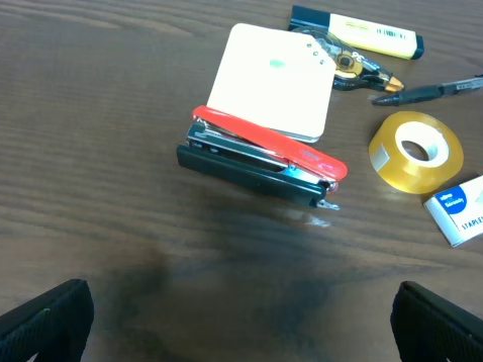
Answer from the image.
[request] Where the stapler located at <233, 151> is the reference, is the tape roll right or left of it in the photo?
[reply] Right
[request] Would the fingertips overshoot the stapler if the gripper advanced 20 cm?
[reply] Yes
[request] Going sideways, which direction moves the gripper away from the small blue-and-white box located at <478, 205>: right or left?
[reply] Left
